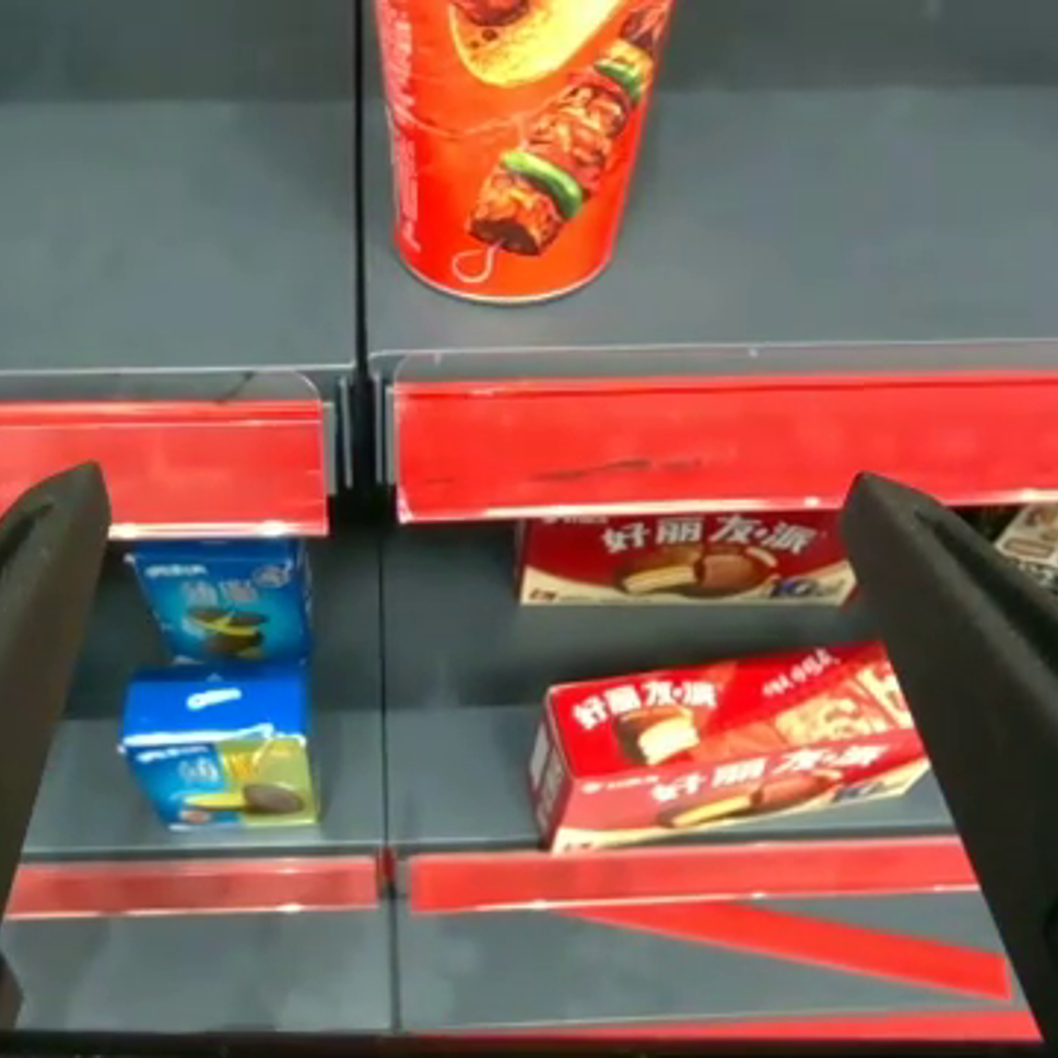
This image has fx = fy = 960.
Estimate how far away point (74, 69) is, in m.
0.357
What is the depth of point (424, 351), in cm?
27.6
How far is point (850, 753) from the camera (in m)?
0.546
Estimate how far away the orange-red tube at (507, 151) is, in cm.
26.7
